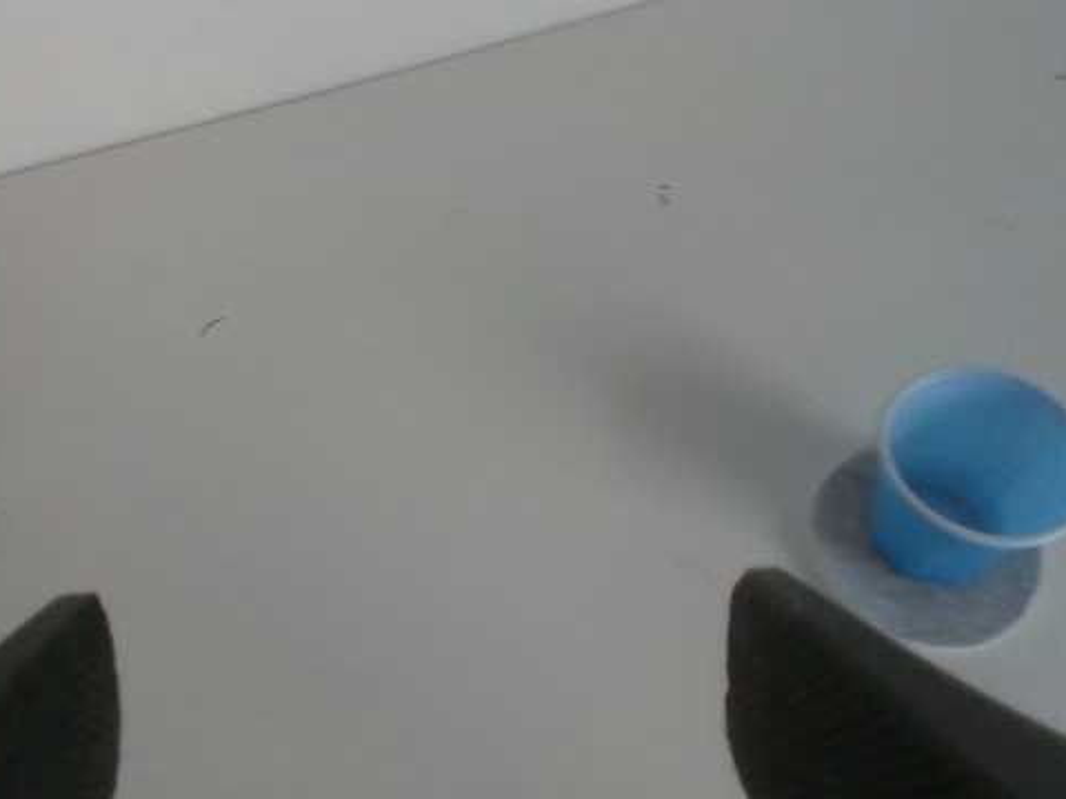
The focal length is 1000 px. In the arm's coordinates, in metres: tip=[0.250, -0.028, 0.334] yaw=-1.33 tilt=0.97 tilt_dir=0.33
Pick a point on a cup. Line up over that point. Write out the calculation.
Cup: at (971, 484)
Going straight down, the gripper lands: below the image
Error right in the image ≈ 0.188 m
Error up in the image ≈ 0.146 m
Image right, in the arm's axes = (cos(yaw), sin(yaw)) = (cos(-1.33), sin(-1.33)) = (0.238, -0.971)
Image up, in the arm's axes = (-sin(yaw), cos(yaw)) = (0.971, 0.238)
Move = error right × image right + error up × image up = 0.188 × (0.238, -0.971) + 0.146 × (0.971, 0.238) = (0.187, -0.148) m
New position = tip + move = (0.250, -0.028) + (0.187, -0.148) = (0.437, -0.176) m
Length of the move = √(0.187² + (-0.148)²) = 0.238 m
Already lined up (within 0.02 m)? 0.238 ≥ 0.02, so no
